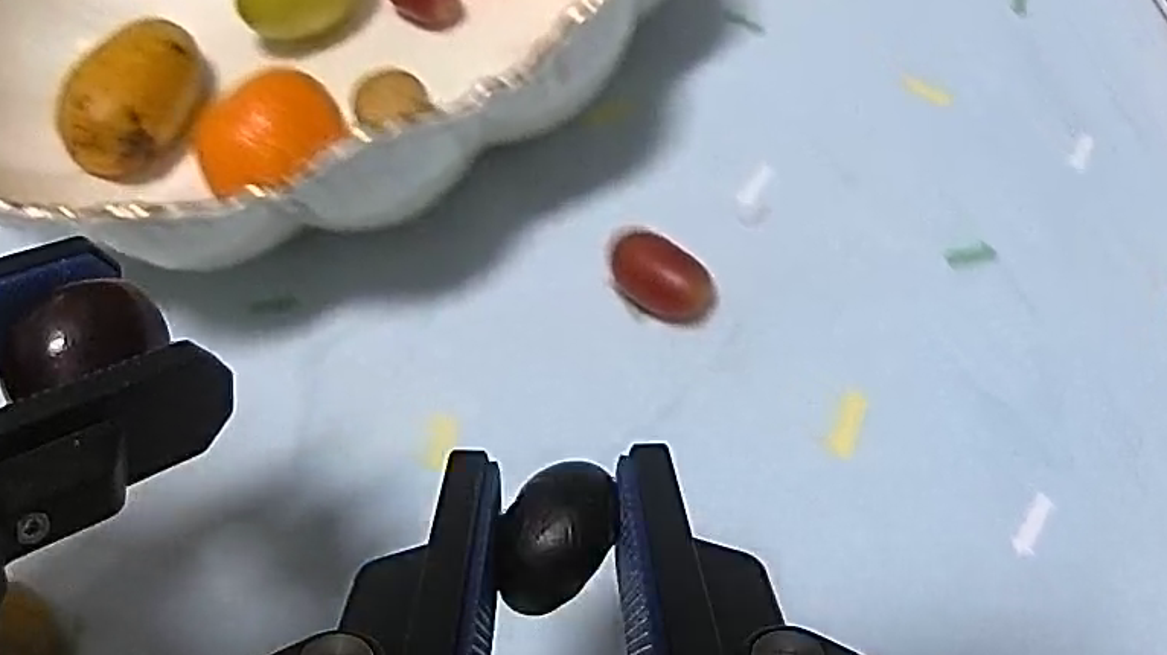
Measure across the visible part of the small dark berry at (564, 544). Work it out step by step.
Physical span ≈ 1.5 cm
Opposite edges: (511, 505), (598, 569)
Apparent span = √((598 - 511)² + (569 - 505)²) = 108 px
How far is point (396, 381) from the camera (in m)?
0.237
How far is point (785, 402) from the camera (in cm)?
21.1
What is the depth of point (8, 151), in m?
0.268
